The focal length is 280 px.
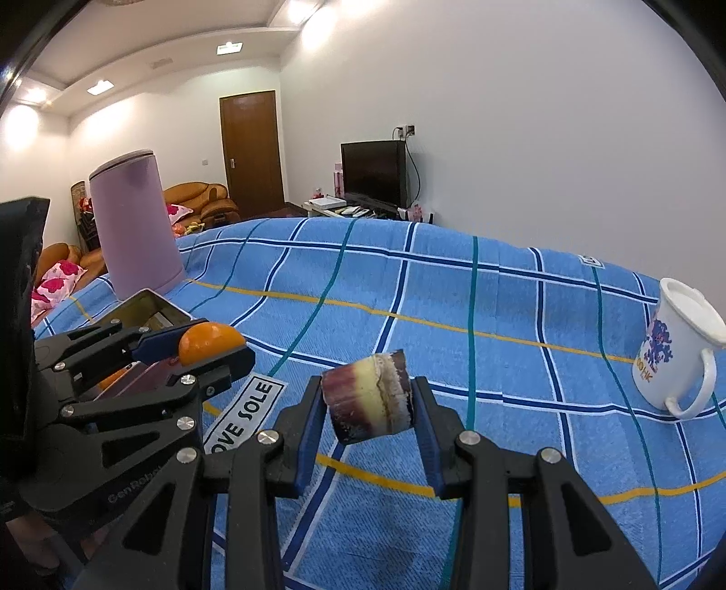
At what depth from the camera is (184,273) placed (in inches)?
15.67

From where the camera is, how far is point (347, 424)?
0.338 feet

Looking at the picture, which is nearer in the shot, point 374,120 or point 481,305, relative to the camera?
point 481,305

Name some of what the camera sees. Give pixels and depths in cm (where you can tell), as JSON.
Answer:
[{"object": "white printed mug", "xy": [676, 352]}, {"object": "tin", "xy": [150, 303], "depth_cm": 26.8}]

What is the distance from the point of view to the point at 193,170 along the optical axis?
10.328 feet

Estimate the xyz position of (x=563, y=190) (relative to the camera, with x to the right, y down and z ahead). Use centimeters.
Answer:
(83.8, -51.8, 88.4)

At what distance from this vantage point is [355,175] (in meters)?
1.965

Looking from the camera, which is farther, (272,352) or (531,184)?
(531,184)

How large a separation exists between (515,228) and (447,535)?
137.2 cm

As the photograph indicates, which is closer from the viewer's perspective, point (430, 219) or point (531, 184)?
point (531, 184)

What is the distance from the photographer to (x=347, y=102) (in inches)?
75.72

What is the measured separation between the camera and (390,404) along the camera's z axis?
0.102m

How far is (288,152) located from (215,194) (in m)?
1.224

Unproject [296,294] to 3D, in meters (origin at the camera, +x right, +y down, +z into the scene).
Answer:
(-0.079, -0.020, 0.307)

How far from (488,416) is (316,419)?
13.0 centimetres

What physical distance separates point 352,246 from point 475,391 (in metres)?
0.218

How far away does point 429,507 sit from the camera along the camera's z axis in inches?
4.81

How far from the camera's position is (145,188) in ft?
0.904
